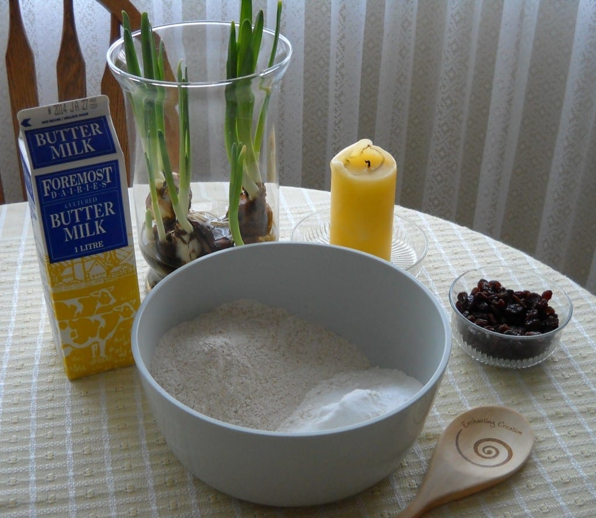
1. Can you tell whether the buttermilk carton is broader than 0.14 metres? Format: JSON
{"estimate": false}
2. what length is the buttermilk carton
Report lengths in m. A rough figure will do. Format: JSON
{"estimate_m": 0.21}
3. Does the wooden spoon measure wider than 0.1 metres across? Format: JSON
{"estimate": false}
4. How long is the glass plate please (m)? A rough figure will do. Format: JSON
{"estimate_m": 0.13}
